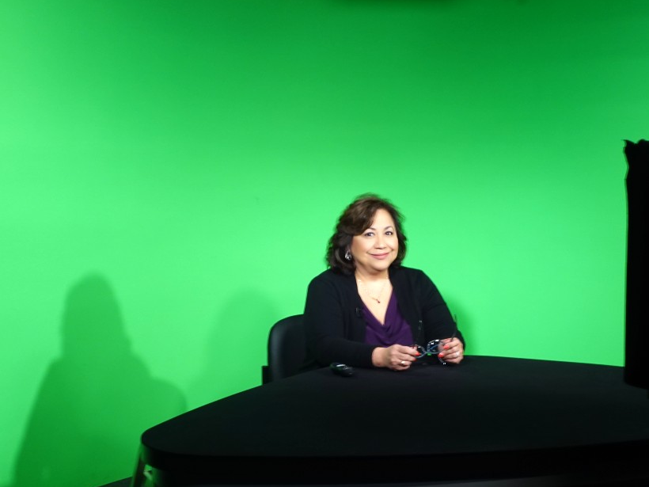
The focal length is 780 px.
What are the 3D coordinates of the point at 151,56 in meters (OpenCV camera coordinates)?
(-0.80, -0.87, 3.71)

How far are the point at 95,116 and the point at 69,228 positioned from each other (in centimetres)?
51

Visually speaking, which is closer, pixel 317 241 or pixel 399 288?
pixel 399 288

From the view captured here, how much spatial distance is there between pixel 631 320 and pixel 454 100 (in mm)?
2795

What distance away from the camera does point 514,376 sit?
213 cm

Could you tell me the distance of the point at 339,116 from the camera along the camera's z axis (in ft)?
13.2

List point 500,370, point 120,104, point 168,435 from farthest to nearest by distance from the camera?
1. point 120,104
2. point 500,370
3. point 168,435

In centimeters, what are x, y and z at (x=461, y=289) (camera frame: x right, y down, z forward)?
(71, 24, 398)

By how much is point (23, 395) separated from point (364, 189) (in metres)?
1.88

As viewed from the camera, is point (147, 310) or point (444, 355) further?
point (147, 310)

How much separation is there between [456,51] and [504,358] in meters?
2.04

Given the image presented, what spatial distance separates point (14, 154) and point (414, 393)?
6.89 ft

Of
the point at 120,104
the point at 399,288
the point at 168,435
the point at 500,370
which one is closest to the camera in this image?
the point at 168,435

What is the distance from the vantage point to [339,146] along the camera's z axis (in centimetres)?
405

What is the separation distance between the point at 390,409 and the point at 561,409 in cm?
38

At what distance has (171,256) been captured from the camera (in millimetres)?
3816

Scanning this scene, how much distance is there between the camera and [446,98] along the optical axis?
13.0 feet

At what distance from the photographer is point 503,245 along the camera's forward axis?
391 cm

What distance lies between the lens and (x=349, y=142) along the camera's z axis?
4053mm

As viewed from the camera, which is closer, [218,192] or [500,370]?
[500,370]

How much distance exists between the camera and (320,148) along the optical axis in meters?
4.04

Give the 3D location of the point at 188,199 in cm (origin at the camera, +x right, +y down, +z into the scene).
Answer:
(-66, -22, 385)

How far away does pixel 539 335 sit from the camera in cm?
387
